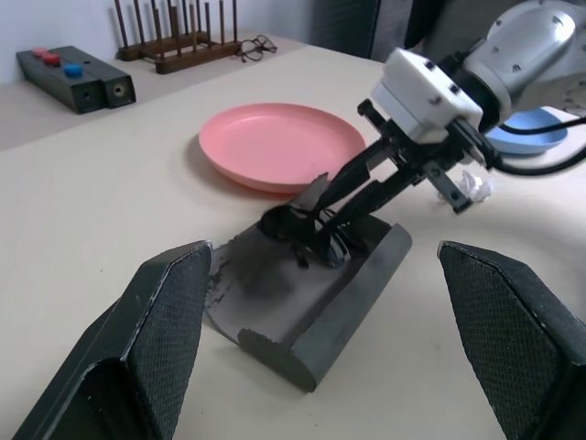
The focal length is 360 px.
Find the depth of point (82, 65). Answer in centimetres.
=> About 51.8 centimetres
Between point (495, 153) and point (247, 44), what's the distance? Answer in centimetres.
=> About 70.2 centimetres
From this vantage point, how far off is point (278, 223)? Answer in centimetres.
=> About 28.2 centimetres
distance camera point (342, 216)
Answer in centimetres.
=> About 27.9 centimetres
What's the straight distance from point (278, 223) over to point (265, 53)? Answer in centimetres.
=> About 60.3 centimetres
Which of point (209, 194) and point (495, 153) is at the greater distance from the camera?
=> Point (209, 194)
